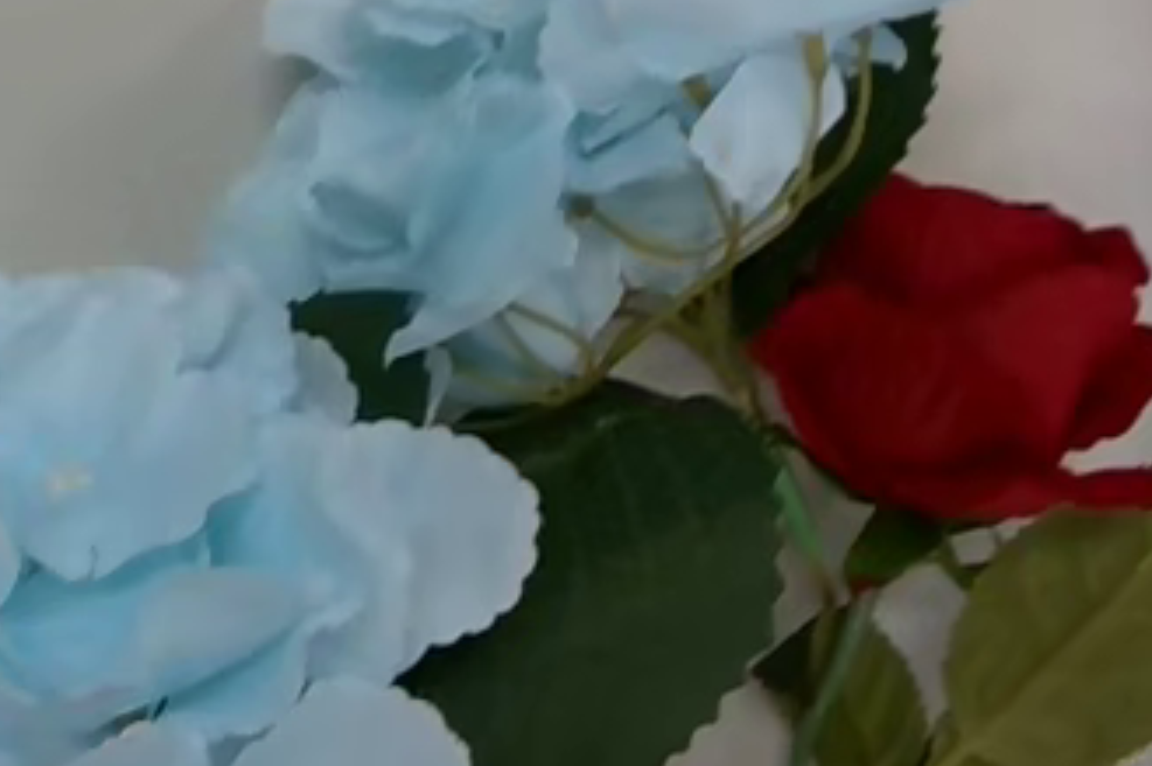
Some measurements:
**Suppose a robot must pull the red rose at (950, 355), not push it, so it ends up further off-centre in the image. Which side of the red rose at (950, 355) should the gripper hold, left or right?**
right

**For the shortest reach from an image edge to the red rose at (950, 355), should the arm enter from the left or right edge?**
right

